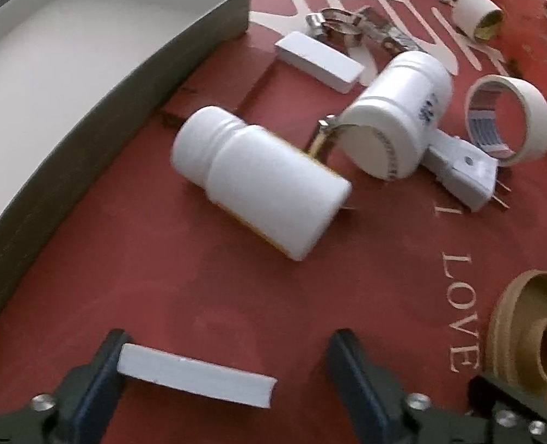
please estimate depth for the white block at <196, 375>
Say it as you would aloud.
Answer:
four inches
